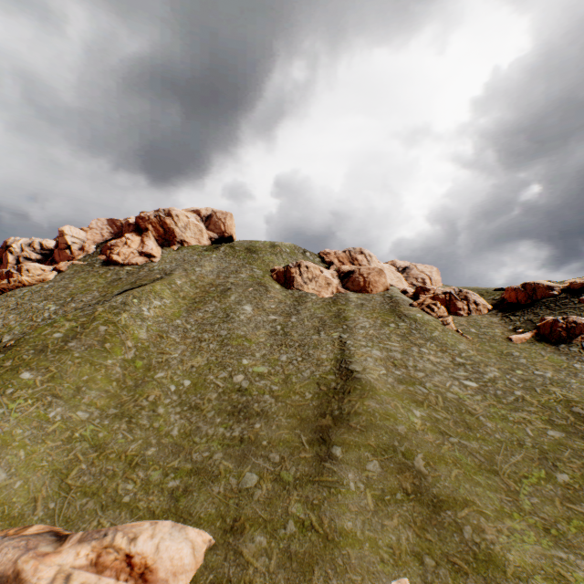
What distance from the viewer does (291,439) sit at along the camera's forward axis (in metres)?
23.7

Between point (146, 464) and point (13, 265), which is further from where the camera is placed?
point (13, 265)

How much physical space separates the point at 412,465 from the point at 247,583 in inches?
491

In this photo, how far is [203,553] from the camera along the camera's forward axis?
16234mm

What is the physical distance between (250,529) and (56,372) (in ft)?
81.6

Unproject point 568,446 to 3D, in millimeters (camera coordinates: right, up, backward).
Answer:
(20792, -11612, -21922)

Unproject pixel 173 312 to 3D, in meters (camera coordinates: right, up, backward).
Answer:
(-18.62, -3.23, -46.00)

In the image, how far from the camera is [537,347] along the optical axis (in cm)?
3800

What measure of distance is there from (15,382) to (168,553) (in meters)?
22.9

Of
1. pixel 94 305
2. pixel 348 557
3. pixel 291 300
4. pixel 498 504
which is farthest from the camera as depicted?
pixel 291 300

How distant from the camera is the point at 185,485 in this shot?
67.8 feet

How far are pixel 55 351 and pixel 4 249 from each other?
64.3 metres

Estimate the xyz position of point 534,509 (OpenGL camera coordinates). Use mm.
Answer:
(14584, -13101, -17578)

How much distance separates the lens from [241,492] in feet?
64.6

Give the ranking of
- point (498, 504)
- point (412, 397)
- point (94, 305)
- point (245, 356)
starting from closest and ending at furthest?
1. point (498, 504)
2. point (412, 397)
3. point (245, 356)
4. point (94, 305)

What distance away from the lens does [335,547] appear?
15750 mm

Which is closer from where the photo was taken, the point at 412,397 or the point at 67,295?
the point at 412,397

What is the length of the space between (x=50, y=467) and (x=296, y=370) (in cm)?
2222

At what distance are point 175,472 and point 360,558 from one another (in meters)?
14.0

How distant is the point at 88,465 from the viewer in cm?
2198

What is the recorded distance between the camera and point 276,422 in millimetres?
25781

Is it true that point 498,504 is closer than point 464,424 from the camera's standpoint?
Yes

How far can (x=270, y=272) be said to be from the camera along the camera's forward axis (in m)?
68.2
